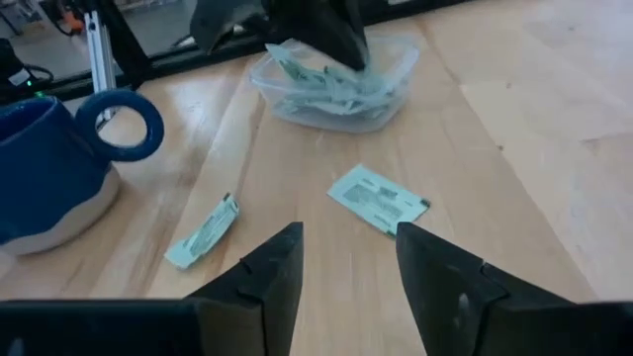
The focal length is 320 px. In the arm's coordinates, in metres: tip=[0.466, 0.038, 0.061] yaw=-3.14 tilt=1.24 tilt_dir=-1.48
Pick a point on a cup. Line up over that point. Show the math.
Cup: pixel (57, 171)
Spot straight below the gripper: (375, 325)
Gap right in the image ≈ -0.212 m
Gap up in the image ≈ 0.109 m
Image right, in the arm's axes = (cos(yaw), sin(yaw)) = (cos(-3.14), sin(-3.14)) = (-1.000, -0.002)
Image up, in the arm's axes = (-sin(yaw), cos(yaw)) = (0.002, -1.000)
Move = gap right · image right + gap up · image up = -0.212 · (-1.000, -0.002) + 0.109 · (0.002, -1.000) = (0.212, -0.109) m
New position = tip + move = (0.466, 0.038) + (0.212, -0.109) = (0.678, -0.071) m
Length of the move = √(0.212² + (-0.109)²) = 0.238 m
Lined up before the move (within 0.02 m)? 0.238 ≥ 0.02, so no
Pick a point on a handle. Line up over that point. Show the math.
Handle: pixel (113, 98)
Spot straight below the gripper: (375, 325)
Gap right in the image ≈ -0.182 m
Gap up in the image ≈ 0.169 m
Image right, in the arm's axes = (cos(yaw), sin(yaw)) = (cos(-3.14), sin(-3.14)) = (-1.000, -0.002)
Image up, in the arm's axes = (-sin(yaw), cos(yaw)) = (0.002, -1.000)
Move = gap right · image right + gap up · image up = -0.182 · (-1.000, -0.002) + 0.169 · (0.002, -1.000) = (0.182, -0.169) m
New position = tip + move = (0.466, 0.038) + (0.182, -0.169) = (0.648, -0.131) m
Length of the move = √(0.182² + (-0.169)²) = 0.248 m
Lined up before the move (within 0.02 m)? 0.248 ≥ 0.02, so no
